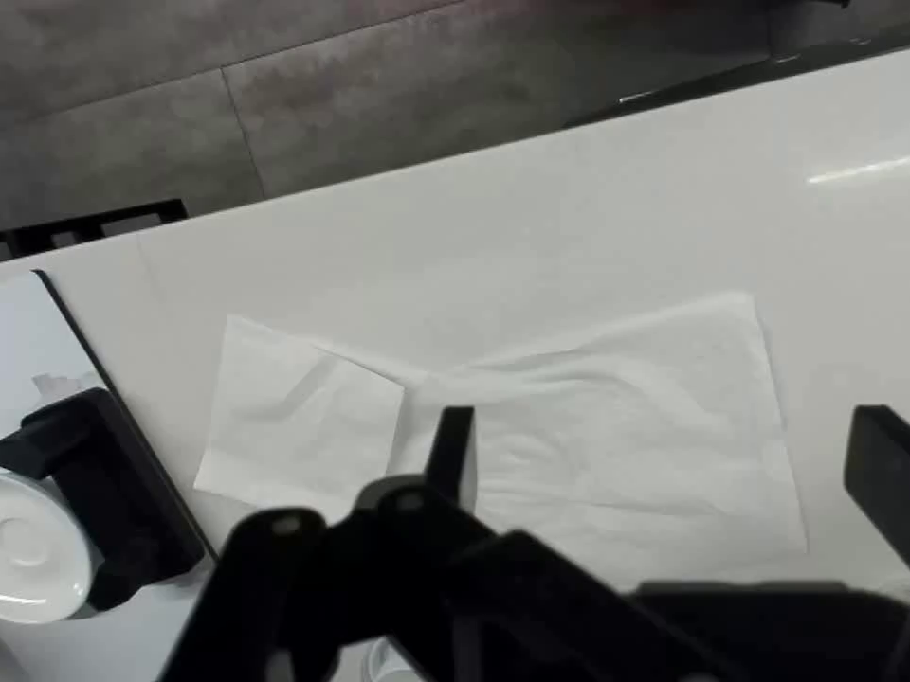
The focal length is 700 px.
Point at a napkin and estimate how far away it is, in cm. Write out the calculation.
Location: (303, 417)
Endpoints: (212, 406), (391, 448)
Size in the image = √((391 − 212)² + (448 − 406)²) = 184 px
True size ≈ 12.0 cm
Depth = focal length × true size ÷ size in the image = 700 × 12.0 ÷ 184 = 45.7 cm
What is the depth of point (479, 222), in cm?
39.4
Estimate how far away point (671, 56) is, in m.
1.186
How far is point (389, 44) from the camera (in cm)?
123.8
